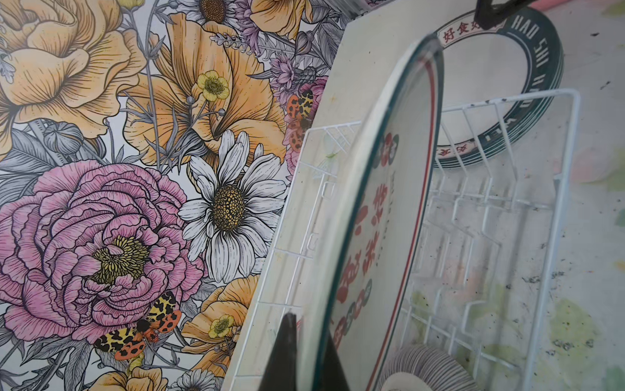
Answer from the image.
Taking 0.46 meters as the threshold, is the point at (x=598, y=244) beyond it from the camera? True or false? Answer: false
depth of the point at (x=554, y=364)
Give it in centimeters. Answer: 23.9 centimeters
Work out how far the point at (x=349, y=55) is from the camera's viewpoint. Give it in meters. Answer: 0.598 meters
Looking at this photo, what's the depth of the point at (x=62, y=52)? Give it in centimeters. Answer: 38.9 centimeters
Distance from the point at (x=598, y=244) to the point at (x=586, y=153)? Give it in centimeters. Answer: 8.1 centimeters
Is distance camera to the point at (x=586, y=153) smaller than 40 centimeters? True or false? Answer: true
